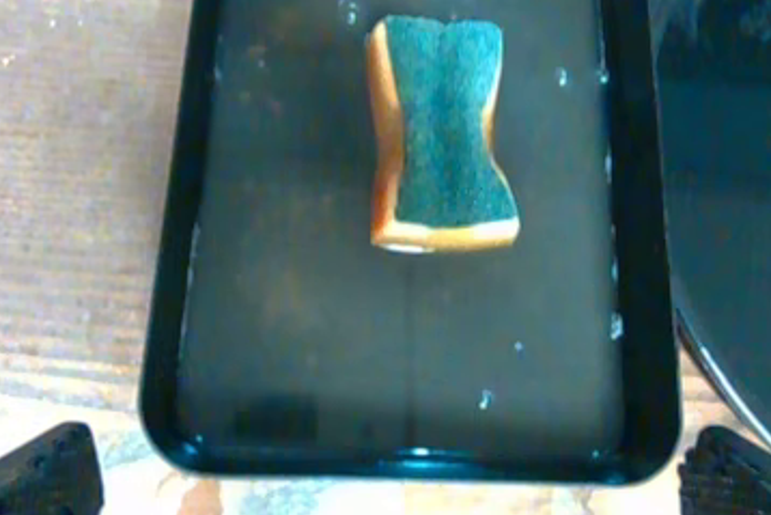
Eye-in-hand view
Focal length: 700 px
The sponge at (442, 192) sits 178mm from the gripper's fingertips.
The lateral correction needed for the rectangular tray at (352, 360) is to the left.
Only counting the approach direction, the rectangular tray at (352, 360) is forward of the fingertip plane by 147mm.
